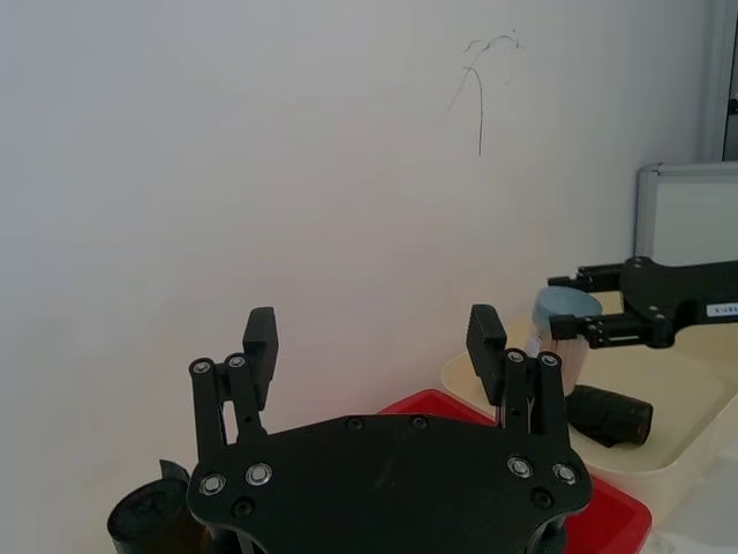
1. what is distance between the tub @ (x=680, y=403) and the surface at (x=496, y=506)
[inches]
22.6 inches or so.
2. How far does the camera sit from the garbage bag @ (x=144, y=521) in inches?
Approximately 10.2 inches.
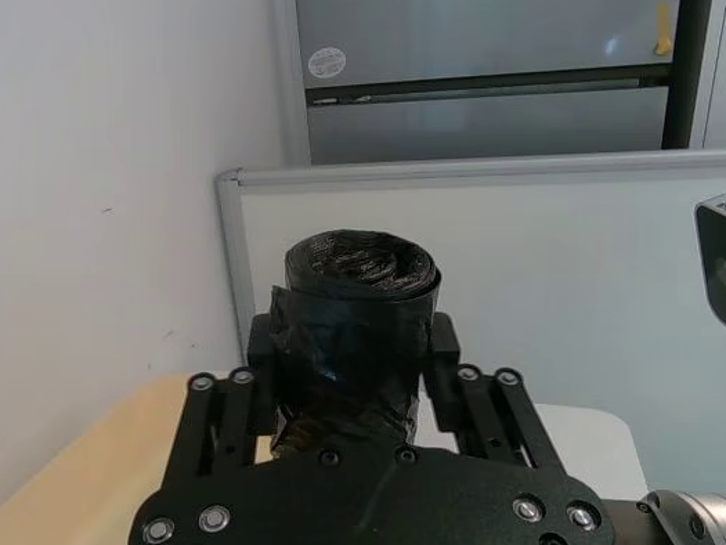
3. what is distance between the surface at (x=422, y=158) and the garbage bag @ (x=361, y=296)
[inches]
33.4 inches or so.
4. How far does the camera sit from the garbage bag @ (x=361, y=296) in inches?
Approximately 5.6 inches.
